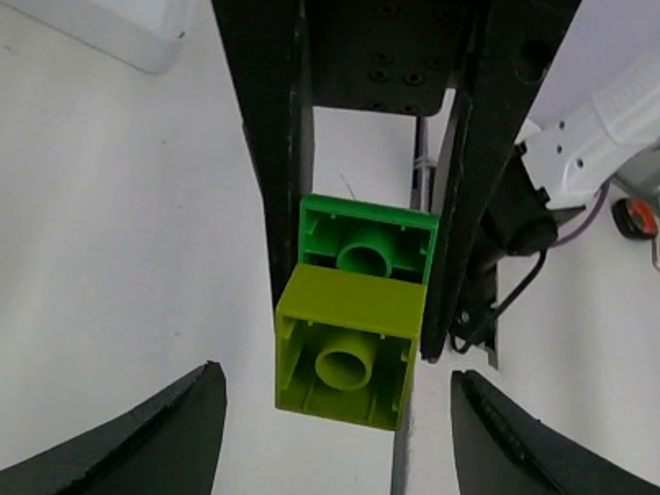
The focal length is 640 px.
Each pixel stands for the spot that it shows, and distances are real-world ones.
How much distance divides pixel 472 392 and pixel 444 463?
1.423 ft

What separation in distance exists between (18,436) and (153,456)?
315 millimetres

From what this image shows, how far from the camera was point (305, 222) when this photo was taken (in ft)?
0.485

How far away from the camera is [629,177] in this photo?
1.027 meters

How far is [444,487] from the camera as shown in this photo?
0.511 meters

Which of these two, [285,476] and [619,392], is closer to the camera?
[285,476]

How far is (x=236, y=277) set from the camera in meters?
0.502

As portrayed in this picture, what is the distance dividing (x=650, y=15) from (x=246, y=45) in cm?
75.6

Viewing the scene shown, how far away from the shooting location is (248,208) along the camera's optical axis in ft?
1.775

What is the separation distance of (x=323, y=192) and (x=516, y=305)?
260mm

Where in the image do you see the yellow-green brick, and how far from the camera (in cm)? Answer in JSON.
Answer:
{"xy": [344, 353], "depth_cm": 14.8}

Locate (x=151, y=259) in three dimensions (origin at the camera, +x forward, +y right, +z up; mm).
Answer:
(468, -128, -10)

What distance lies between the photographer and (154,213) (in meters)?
0.488

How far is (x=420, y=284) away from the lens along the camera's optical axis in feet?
0.487

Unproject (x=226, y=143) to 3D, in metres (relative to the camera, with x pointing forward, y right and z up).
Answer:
(0.563, -0.088, 0.088)

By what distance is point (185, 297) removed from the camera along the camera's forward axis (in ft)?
1.537

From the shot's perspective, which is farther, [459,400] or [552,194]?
[552,194]

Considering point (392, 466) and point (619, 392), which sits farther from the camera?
point (619, 392)
